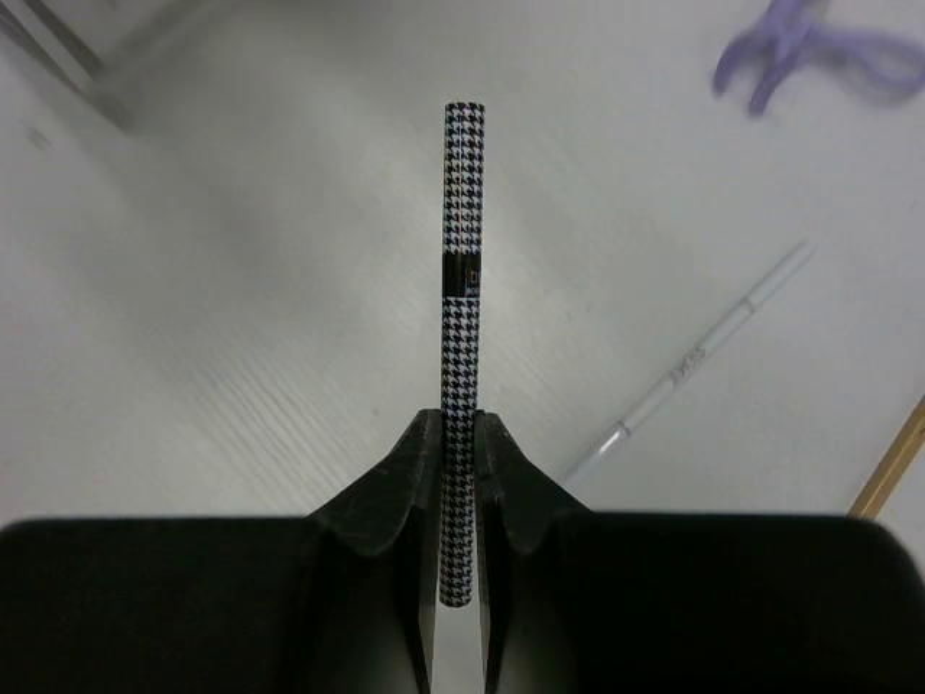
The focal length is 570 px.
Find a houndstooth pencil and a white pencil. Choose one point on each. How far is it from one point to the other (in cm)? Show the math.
Houndstooth pencil: at (464, 155), depth ≈ 13.1 cm
White pencil: at (746, 307), depth ≈ 25.3 cm
Gap across the image ≈ 13.0 cm
Depth gap = 25.3 - 13.1 = 12.2 cm
Straight-line distance = sqrt(gap across the image^2 + depth gap^2) = sqrt(13.0^2 + 12.2^2) = 17.8 cm
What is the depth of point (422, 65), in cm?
27.5
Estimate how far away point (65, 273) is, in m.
0.26
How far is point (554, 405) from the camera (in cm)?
24.9
